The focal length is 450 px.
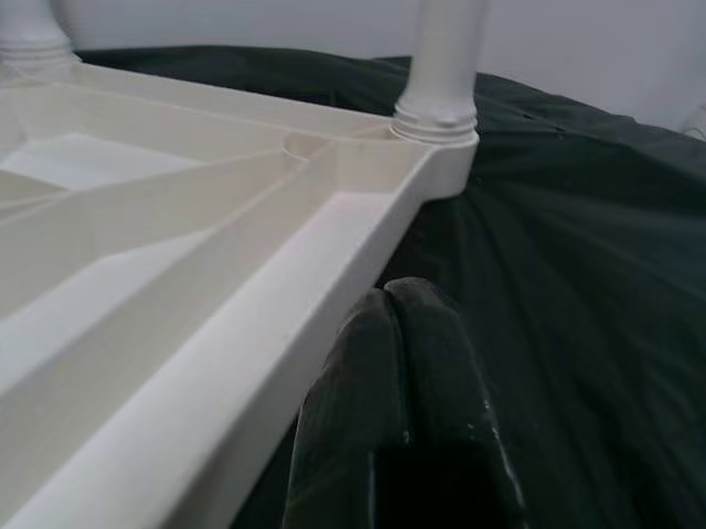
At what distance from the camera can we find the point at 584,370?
158mm

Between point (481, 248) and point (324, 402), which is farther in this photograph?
point (481, 248)

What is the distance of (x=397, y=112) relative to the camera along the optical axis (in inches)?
9.97

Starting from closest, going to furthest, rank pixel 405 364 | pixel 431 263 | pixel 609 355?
pixel 405 364, pixel 609 355, pixel 431 263

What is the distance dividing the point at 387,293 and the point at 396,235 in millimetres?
154

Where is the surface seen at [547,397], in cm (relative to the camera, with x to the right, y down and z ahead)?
(6.5, 4.7, 15.0)

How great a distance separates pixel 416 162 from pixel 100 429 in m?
0.199

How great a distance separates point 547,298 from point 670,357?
4.7cm

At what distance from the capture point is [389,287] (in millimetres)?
105

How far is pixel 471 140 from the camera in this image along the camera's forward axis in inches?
10.01

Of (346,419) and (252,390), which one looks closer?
(346,419)

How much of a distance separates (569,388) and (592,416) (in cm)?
1.1

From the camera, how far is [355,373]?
0.206ft

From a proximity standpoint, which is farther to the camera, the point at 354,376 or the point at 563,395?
the point at 563,395

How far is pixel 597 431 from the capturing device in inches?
5.45

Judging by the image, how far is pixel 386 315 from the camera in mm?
74

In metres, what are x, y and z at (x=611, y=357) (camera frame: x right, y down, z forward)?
(0.095, 0.036, 0.163)

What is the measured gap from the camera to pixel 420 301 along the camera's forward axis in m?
0.079

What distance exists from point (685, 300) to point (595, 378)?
7.1 cm

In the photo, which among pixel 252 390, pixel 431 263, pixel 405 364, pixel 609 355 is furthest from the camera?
pixel 431 263

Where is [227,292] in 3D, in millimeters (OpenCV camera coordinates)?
(-52, 14, 185)

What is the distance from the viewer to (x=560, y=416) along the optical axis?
14.4 cm

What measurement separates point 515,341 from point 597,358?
0.029m
